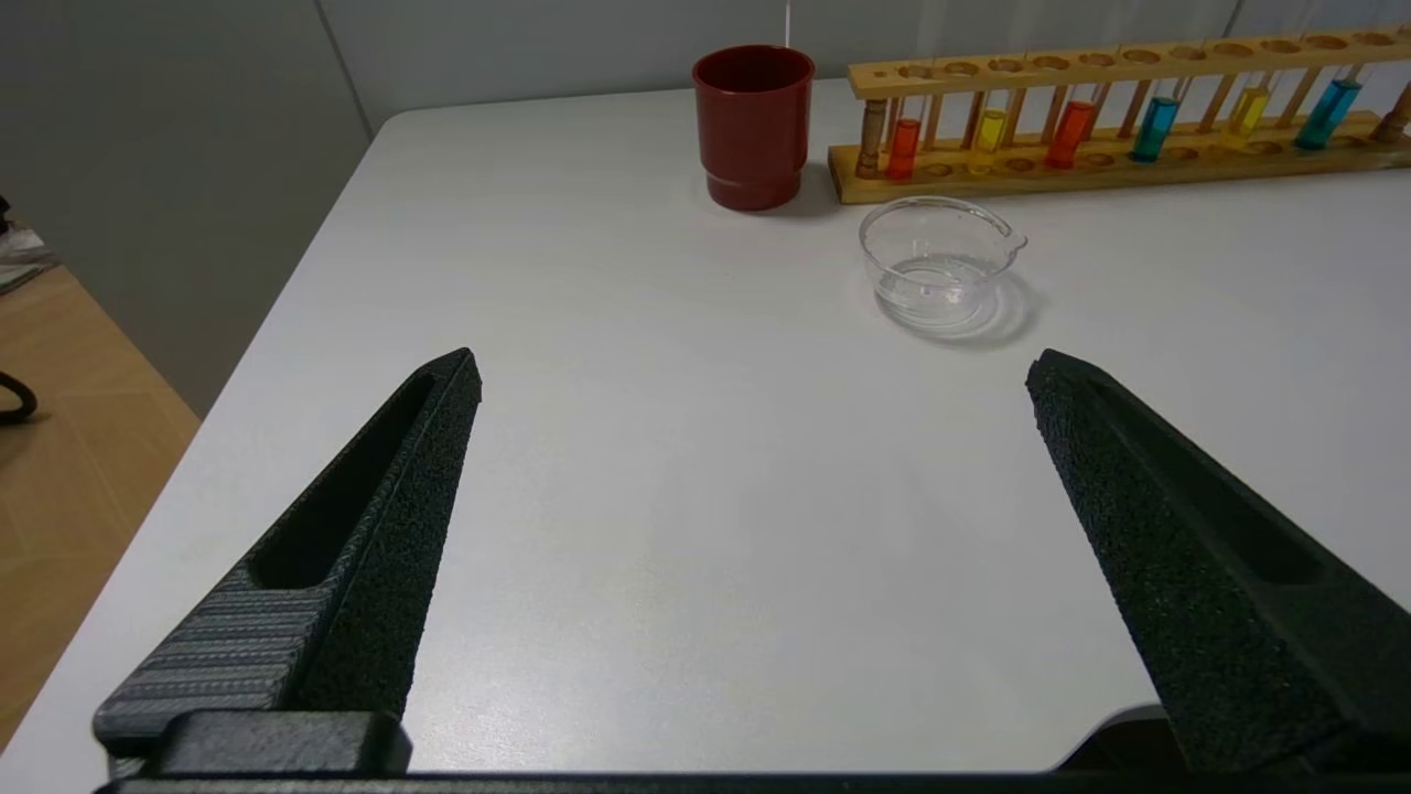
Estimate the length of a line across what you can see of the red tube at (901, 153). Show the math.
Actual span ≈ 4.1 cm
Edge pixels: (897, 179), (908, 119)
Span in pixels = √((908 − 897)² + (179 − 119)²) = 61 px
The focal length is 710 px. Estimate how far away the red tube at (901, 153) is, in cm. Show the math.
Depth = focal length × actual span / span in pixels = 710 × 4.1 / 61 = 47.7 cm
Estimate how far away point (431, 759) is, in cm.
26.5
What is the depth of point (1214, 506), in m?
0.09
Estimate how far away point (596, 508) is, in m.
0.34
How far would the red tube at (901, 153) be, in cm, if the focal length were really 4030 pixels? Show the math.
Depth = focal length × actual span / span in pixels = 4030 × 4.1 / 61 = 270.9 cm
